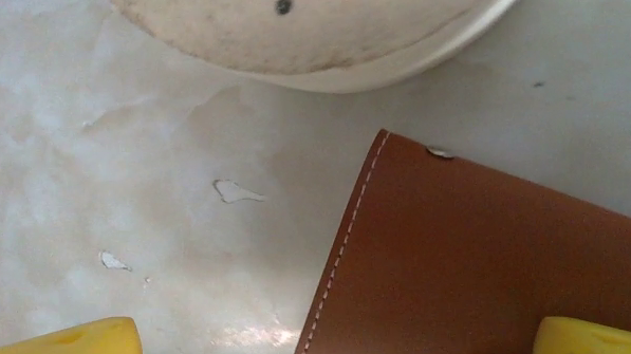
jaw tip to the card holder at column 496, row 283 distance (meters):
0.041
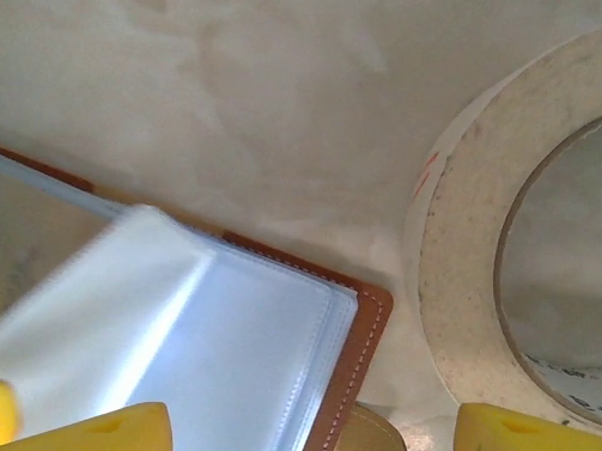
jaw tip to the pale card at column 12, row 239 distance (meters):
0.118
